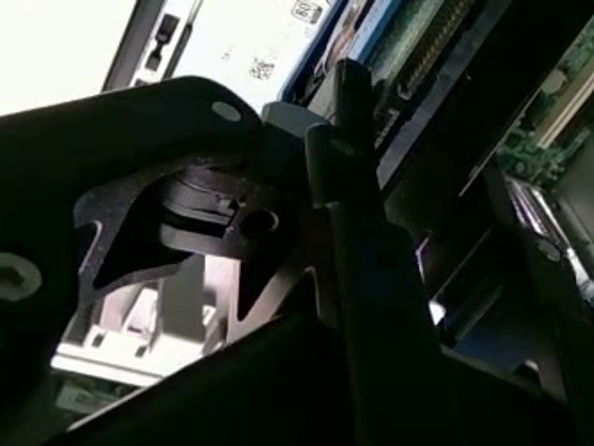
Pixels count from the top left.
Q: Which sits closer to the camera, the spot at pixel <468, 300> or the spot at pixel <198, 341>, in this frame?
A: the spot at pixel <468, 300>
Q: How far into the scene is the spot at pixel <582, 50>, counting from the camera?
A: approx. 480 millimetres
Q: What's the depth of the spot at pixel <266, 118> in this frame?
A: approx. 122 millimetres
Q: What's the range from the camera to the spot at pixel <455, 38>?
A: approx. 128 millimetres
